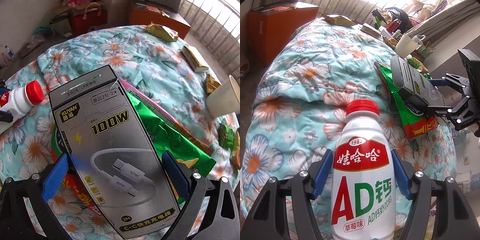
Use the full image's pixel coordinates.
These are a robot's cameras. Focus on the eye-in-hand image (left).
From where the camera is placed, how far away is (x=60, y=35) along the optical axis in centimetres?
84.5

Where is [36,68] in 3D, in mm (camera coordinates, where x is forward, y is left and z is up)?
(151, 154, 96)

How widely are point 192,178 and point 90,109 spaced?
9.5 cm

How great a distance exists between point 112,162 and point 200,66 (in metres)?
0.232

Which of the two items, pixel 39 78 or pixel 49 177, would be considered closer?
pixel 49 177

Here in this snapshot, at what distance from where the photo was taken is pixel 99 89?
0.303 feet

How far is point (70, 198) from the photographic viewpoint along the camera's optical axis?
0.108m

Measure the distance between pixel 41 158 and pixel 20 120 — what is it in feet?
0.235

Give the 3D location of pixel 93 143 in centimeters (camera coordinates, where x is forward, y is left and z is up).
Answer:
(8.8, 2.1, -1.9)

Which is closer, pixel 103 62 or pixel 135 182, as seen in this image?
pixel 135 182

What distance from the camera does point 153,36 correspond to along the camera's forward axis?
18.5 centimetres

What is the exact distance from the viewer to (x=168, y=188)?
0.080 m

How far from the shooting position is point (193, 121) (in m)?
0.140

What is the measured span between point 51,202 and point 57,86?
16.5 centimetres

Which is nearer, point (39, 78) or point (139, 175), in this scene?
point (139, 175)

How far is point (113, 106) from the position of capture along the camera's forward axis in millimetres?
91

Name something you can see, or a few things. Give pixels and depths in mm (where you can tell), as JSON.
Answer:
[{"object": "red wrapper", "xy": [81, 195], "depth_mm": 92}, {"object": "grey cable box", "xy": [112, 148]}, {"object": "green snack bag", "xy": [166, 136]}]

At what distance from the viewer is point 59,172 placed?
73 millimetres
